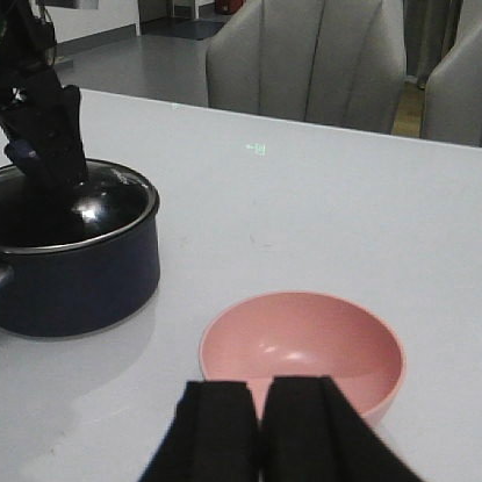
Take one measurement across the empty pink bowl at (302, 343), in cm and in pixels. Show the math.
Physical size ≈ 13.3 cm
Edge pixels: (200, 348), (404, 363)
Size in pixels = √((404 − 200)² + (363 − 348)²) = 205 px
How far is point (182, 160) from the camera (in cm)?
80.2
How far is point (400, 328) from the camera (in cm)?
48.6
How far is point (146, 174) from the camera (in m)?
0.763
